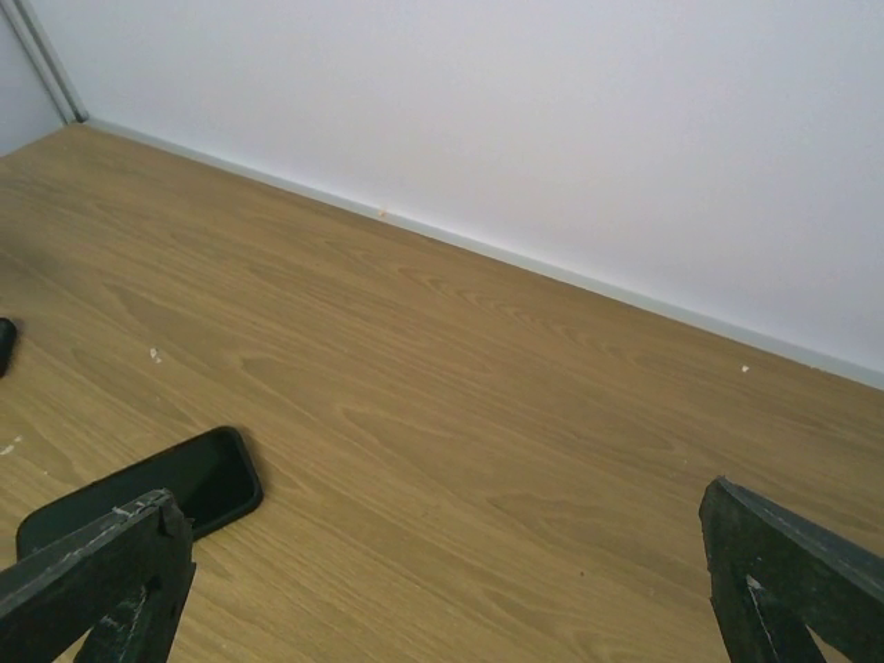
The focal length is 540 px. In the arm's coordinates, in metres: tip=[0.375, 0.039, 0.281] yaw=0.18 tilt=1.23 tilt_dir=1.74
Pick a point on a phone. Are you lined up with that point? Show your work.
Phone: at (210, 475)
Where the gripper would land if lowered vertically: below the picture
Offset right in the picture ≈ -0.168 m
Offset up in the picture ≈ 0.154 m
Picture right, in the arm's axes = (cos(yaw), sin(yaw)) = (cos(0.18), sin(0.18)) = (0.984, 0.179)
Picture up, in the arm's axes = (-sin(yaw), cos(yaw)) = (-0.179, 0.984)
Move = offset right × picture right + offset up × picture up = -0.168 × (0.984, 0.179) + 0.154 × (-0.179, 0.984) = (-0.193, 0.121) m
Target = tip + move = (0.375, 0.039) + (-0.193, 0.121) = (0.182, 0.160) m
Distance to move = √((-0.193)² + 0.121²) = 0.228 m
Lined up (within 0.02 m)? 0.228 ≥ 0.02, so no
